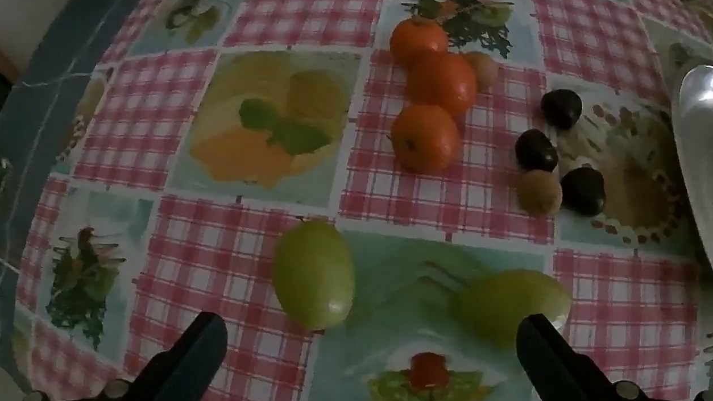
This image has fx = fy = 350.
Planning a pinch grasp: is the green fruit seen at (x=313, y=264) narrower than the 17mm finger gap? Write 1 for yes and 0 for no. 0
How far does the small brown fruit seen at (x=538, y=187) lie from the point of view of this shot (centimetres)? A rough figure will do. roughly 17cm
